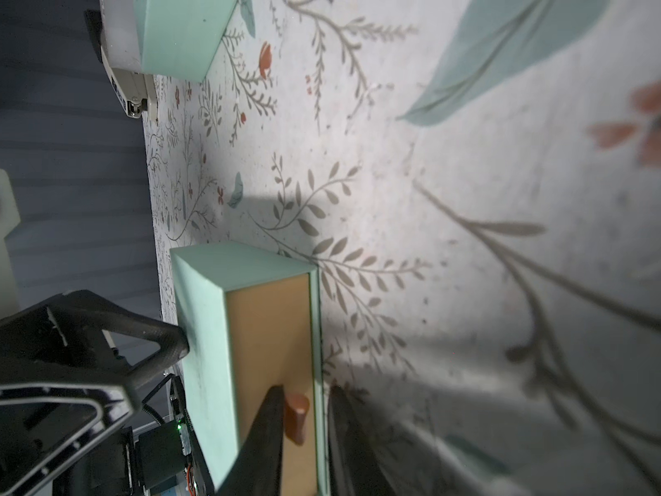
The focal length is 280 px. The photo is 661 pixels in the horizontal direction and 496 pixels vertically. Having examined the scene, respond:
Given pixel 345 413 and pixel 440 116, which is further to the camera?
pixel 345 413

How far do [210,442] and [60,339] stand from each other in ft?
0.319

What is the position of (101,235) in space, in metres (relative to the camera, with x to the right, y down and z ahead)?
(-0.451, -0.022, 0.508)

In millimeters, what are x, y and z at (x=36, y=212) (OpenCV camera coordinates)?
(-516, -58, 443)

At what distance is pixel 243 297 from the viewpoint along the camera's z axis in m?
0.084

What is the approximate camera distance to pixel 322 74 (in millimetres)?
86

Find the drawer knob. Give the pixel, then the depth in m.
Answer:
[297,412], 0.092 m

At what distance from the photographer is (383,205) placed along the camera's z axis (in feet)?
0.244

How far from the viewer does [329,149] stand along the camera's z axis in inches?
3.46

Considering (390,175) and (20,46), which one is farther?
(20,46)

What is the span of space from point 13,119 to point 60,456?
566mm

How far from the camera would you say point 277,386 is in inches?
3.64

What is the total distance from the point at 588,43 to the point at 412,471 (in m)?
0.093

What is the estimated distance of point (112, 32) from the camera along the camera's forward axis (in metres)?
0.234

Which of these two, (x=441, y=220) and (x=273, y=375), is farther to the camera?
(x=273, y=375)

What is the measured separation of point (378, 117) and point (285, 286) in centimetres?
5.5

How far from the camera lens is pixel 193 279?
0.344 ft

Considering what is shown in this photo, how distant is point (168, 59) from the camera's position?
0.488 ft
